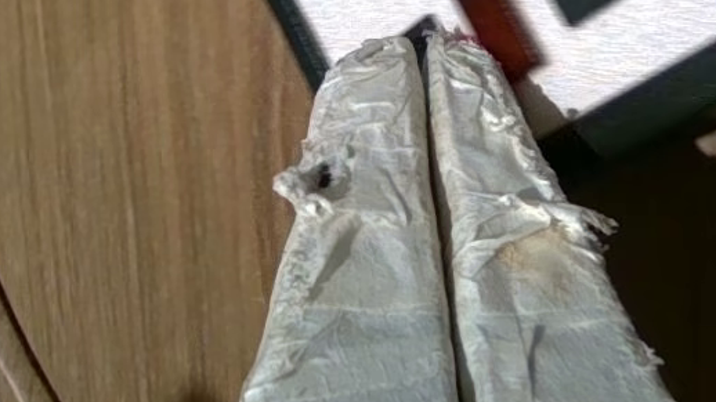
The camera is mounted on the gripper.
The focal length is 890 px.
Question: Length of the straight line joining pixel x=297, y=82 and pixel x=554, y=55? Measure in centimetres.
Answer: Approximately 8.1 cm.

Question: Could you tell me how far apart pixel x=91, y=54 and pixel x=132, y=394 really are? Measure in centimetres.
Answer: Approximately 8.9 cm.

Question: For this image, determine the depth of pixel x=79, y=184. Measure in centimetres.
Answer: Approximately 23.3 cm.

Question: need distance pixel x=156, y=116 to pixel x=79, y=184
Measure in centimetres.
Answer: Approximately 3.7 cm.

